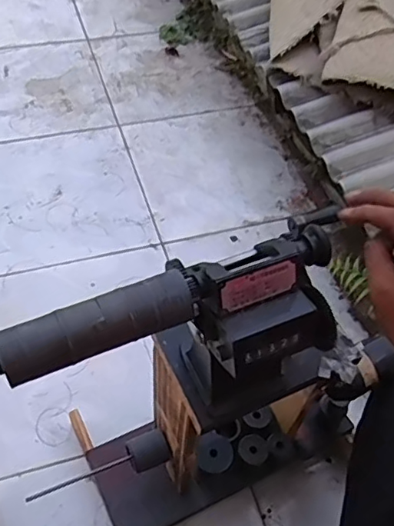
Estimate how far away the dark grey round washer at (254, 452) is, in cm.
81.6
